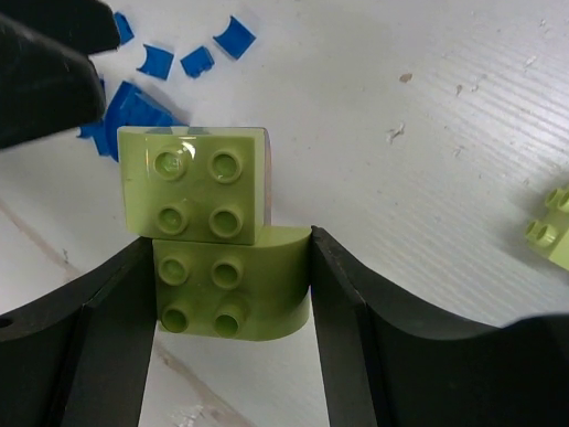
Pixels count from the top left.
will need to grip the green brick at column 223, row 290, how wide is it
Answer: It measures about 2.7 centimetres.
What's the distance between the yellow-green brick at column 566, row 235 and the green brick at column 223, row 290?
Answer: approx 13.3 centimetres
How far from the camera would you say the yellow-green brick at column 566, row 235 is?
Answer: Close to 16.3 centimetres.
